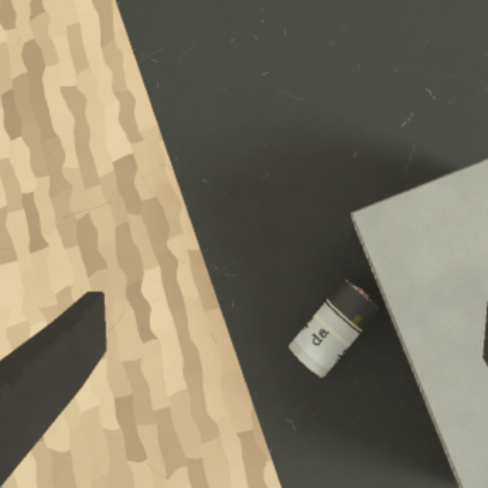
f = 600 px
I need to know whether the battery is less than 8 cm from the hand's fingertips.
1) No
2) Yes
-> 1
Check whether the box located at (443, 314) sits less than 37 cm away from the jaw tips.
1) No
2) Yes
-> 2
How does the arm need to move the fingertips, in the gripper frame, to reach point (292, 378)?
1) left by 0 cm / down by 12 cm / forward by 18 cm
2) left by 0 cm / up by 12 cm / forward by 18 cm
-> 1
